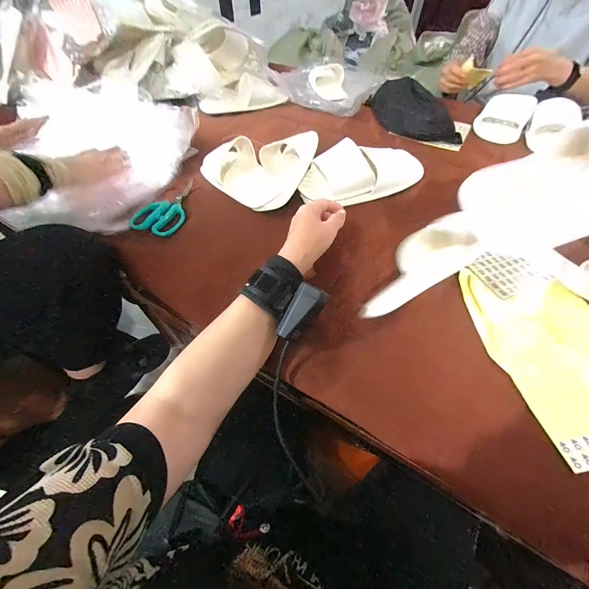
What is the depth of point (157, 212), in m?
0.483
